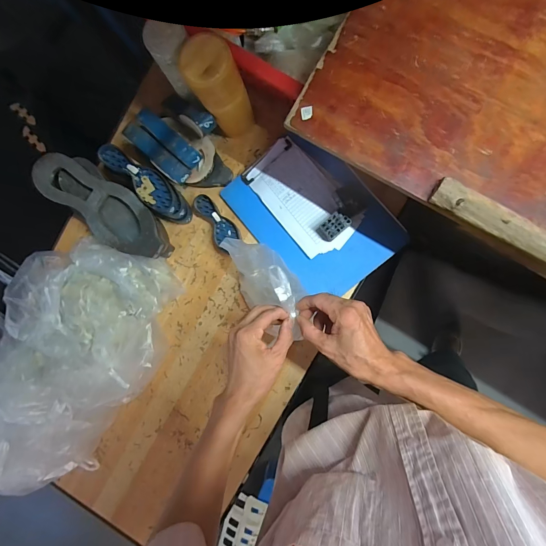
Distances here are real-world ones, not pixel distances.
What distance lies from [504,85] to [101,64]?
175.7 centimetres

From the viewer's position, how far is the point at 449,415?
0.35 m

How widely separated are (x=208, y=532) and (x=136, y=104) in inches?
28.52

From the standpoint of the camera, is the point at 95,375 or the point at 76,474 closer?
the point at 95,375

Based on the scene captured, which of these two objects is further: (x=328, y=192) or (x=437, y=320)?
(x=437, y=320)

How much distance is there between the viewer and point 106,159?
1.902ft

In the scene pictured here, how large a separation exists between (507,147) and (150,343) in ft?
2.05

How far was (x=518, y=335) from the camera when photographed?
1224 millimetres

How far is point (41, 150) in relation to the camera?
1.12 m

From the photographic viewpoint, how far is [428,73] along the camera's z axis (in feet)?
1.33

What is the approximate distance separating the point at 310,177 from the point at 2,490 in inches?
30.18

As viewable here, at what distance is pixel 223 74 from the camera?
44.7 centimetres

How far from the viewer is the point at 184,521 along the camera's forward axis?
348 mm

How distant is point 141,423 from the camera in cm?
67.2

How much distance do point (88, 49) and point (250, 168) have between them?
1.41m

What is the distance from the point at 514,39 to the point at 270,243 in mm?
453

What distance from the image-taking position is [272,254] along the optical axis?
53.7 centimetres

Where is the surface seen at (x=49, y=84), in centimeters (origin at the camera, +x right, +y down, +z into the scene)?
(-97.4, -82.2, 137.6)

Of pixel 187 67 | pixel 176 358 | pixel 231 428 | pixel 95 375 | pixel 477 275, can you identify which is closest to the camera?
pixel 231 428

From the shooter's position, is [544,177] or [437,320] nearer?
[544,177]

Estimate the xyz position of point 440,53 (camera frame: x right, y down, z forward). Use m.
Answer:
(0.215, -0.281, 0.404)

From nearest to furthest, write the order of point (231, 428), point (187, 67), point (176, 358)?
point (231, 428) < point (187, 67) < point (176, 358)

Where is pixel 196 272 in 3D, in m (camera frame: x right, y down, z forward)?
(-0.159, -0.001, 0.658)
